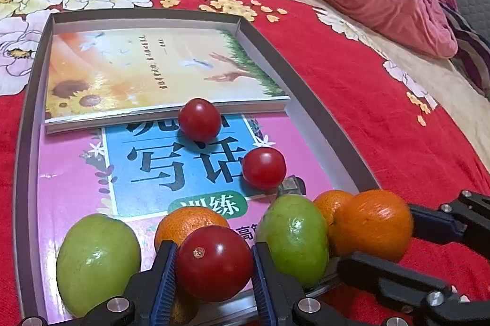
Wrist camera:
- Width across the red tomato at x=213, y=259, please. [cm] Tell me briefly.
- That'd be about 2.9 centimeters.
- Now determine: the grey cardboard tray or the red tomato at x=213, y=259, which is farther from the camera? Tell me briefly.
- The grey cardboard tray is the farther one.
